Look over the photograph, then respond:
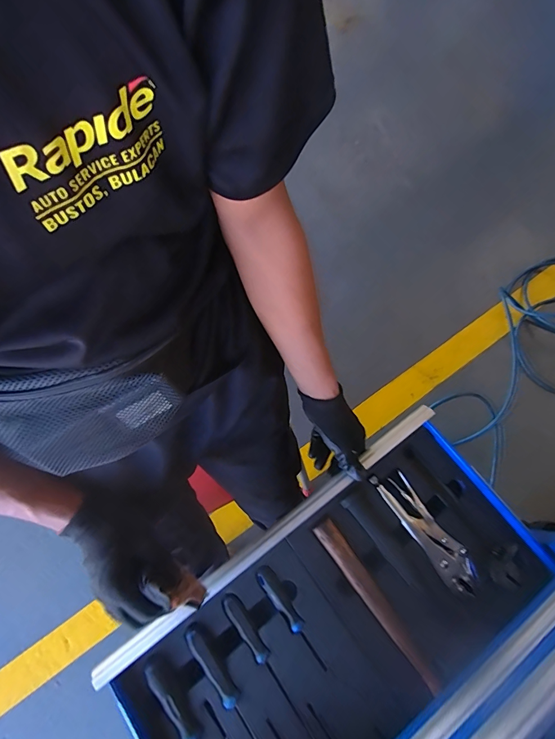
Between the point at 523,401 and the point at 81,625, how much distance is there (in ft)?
5.187

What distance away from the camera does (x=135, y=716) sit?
1.610ft

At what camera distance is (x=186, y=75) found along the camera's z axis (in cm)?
19.9

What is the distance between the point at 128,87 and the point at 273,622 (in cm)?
61.6

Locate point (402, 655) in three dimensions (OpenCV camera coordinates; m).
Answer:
(0.174, 0.398, 0.520)

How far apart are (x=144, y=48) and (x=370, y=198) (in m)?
1.756

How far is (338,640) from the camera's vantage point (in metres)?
0.524

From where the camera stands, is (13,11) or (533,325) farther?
(533,325)

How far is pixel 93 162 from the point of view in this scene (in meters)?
0.212

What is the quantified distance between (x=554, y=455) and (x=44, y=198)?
1516 millimetres

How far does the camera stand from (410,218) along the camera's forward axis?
173.3 centimetres

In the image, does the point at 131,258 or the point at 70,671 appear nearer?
the point at 131,258

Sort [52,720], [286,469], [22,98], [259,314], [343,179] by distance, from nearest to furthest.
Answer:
[22,98] → [259,314] → [286,469] → [52,720] → [343,179]

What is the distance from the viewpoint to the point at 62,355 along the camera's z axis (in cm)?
31.8

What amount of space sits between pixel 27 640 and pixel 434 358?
1.577 m

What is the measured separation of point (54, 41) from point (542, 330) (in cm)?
164.7

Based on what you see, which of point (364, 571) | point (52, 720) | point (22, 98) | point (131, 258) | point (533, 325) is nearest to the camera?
point (22, 98)

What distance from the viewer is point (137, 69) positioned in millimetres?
185

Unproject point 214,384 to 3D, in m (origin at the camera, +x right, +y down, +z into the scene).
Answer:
(-0.075, 0.018, 0.449)

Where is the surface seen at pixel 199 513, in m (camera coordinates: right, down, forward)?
(-0.151, 0.278, 0.724)

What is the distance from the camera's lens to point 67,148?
0.642 feet

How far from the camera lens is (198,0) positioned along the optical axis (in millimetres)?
172

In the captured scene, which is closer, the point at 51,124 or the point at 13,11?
the point at 13,11
